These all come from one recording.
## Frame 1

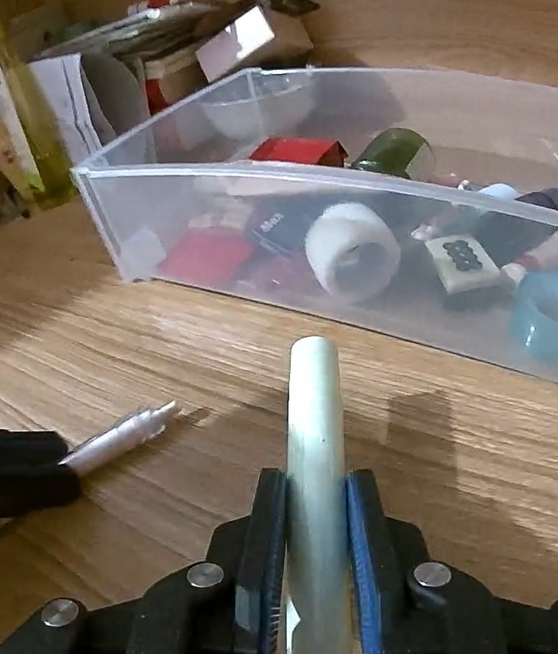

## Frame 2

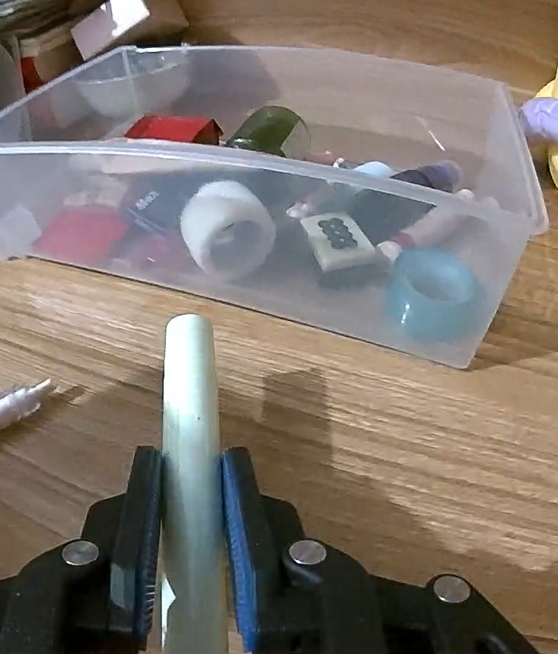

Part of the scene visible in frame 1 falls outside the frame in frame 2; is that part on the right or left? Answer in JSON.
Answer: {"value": "left"}
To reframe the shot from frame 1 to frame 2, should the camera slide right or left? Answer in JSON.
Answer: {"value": "right"}
